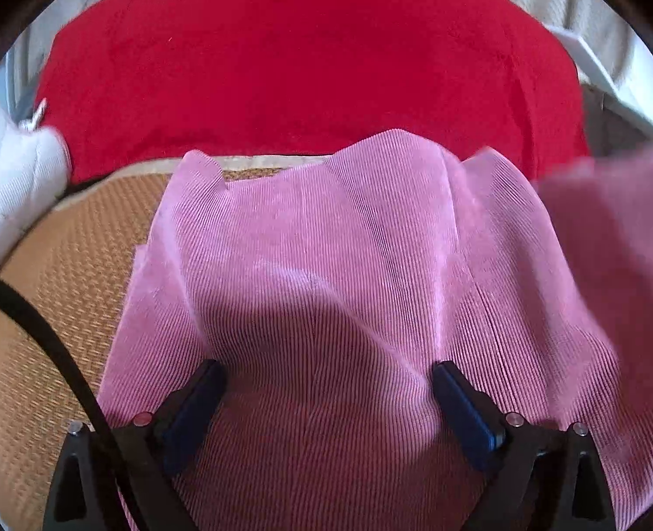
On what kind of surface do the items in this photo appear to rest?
They appear to rest on a tan, woven-textured surface.
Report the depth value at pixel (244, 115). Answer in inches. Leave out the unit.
11.5
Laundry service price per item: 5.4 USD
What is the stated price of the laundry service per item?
5.4 USD
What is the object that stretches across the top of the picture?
A red cloth or cushion
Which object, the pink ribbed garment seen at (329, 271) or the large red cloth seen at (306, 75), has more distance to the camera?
large red cloth
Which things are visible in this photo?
Pink ribbed fabric, red fabric, white fabric, tan woven surface, black gripper fingers, black cable
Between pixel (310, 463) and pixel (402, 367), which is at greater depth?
pixel (402, 367)
